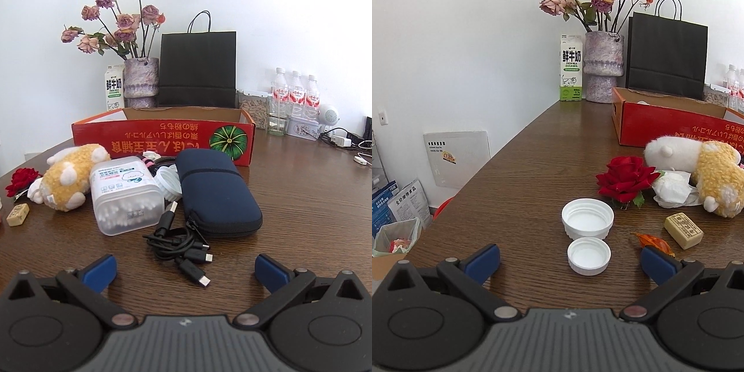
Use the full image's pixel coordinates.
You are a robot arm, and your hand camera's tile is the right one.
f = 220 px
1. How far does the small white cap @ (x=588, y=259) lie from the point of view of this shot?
14.6 cm
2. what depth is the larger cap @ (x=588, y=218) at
17.6 cm
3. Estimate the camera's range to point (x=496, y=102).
87.9 cm
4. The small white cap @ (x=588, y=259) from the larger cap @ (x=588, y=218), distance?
3.9 cm
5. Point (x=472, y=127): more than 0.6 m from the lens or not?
Yes
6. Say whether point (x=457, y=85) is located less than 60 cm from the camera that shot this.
No
